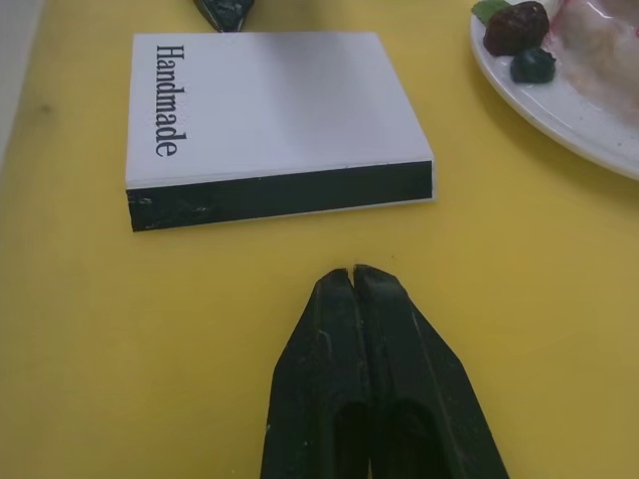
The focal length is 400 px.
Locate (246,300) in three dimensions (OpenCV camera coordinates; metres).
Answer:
(-0.017, 0.014, 0.093)

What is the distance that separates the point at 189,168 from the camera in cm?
10.2

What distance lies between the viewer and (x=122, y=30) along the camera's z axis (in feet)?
0.470

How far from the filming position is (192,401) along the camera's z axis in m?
0.078

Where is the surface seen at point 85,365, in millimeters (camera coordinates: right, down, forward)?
(-49, 27, 82)

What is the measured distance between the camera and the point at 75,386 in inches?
3.15

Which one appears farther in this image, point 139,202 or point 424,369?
point 139,202

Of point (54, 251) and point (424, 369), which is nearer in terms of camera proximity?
point (424, 369)

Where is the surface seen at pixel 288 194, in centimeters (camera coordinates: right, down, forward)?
(-0.8, -1.2, 10.7)

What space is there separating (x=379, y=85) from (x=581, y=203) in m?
0.074

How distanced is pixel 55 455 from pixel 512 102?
153mm

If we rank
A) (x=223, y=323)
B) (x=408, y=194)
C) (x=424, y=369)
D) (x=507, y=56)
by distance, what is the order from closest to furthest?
(x=424, y=369)
(x=223, y=323)
(x=408, y=194)
(x=507, y=56)

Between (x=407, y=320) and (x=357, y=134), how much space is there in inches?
2.48

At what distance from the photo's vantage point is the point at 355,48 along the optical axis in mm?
138

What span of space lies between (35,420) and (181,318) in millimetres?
33

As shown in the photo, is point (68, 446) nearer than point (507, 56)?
Yes

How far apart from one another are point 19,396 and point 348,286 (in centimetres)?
7.1

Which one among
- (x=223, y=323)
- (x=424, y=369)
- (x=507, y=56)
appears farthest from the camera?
(x=507, y=56)

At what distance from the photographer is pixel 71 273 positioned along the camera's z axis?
9.3 centimetres

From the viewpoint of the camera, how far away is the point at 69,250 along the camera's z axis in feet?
0.315

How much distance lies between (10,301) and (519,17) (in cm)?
17.2

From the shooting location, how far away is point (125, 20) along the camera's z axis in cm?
14.7

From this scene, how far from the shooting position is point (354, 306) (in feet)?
0.252
